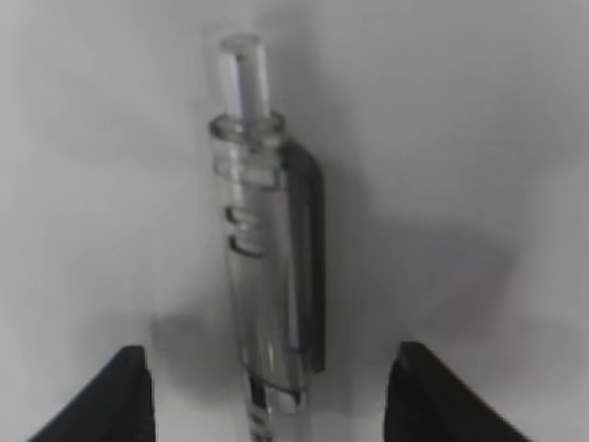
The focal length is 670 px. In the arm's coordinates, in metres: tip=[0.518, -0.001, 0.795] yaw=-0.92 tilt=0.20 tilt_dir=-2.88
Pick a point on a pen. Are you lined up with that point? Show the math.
Pen: pixel (274, 372)
Going straight down, the gripper lands at: (267, 364)
Error right in the image ≈ 0.001 m
Error up in the image ≈ 0.007 m
Image right, in the arm's axes = (cos(yaw), sin(yaw)) = (cos(-0.92), sin(-0.92)) = (0.606, -0.796)
Image up, in the arm's axes = (-sin(yaw), cos(yaw)) = (0.796, 0.606)
Move = error right · image right + error up · image up = 0.001 · (0.606, -0.796) + 0.007 · (0.796, 0.606) = (0.006, 0.003) m
New position = tip + move = (0.518, -0.001) + (0.006, 0.003) = (0.524, 0.002) m
Distance to move = √(0.006² + 0.003²) = 0.007 m
Lined up (within 0.02 m)? 0.007 < 0.02, so yes
